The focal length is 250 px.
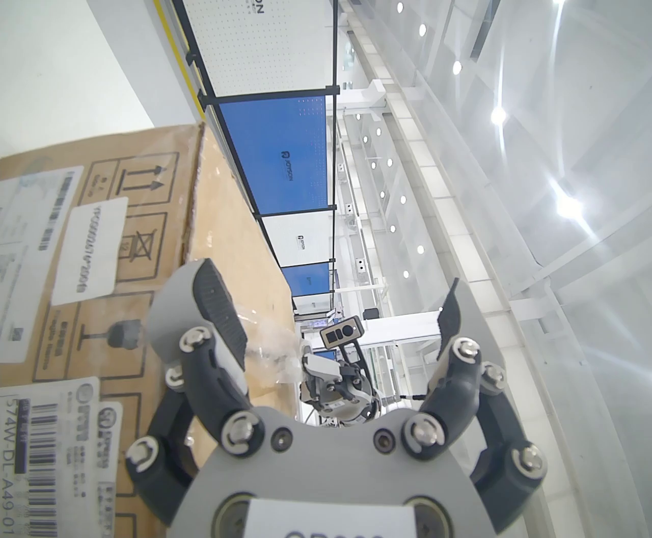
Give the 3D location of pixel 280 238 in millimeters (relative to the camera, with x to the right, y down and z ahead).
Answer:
(-779, -467, 3668)

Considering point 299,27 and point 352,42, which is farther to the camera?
point 352,42

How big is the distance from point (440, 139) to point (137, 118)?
6.560 metres

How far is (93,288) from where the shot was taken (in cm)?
9.4

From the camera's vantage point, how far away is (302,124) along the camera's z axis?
2237 millimetres

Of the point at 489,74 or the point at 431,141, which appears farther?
the point at 431,141

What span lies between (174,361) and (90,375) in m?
0.036

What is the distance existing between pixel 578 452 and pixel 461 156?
226.14 inches

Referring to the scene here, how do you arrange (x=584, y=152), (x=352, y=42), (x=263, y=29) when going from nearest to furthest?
(x=263, y=29)
(x=584, y=152)
(x=352, y=42)

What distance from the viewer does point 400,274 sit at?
22.991ft

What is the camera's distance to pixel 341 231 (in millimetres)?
6857

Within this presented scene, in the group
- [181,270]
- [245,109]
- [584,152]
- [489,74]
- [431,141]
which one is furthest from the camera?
[431,141]

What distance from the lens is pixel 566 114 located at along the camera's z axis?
10.170ft

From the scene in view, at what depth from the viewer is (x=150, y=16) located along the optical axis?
1295mm

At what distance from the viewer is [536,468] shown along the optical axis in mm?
56

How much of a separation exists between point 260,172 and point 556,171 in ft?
13.855

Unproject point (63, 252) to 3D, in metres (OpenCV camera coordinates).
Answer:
(-0.118, -0.007, 0.099)

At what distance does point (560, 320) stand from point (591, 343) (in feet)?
1.738

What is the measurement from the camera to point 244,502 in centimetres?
5.0

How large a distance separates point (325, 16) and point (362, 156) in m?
6.519

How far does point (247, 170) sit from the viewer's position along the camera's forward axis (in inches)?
103.28

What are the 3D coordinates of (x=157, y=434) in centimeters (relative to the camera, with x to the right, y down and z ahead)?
(-5.3, 5.0, 6.9)

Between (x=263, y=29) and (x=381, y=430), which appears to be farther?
(x=263, y=29)
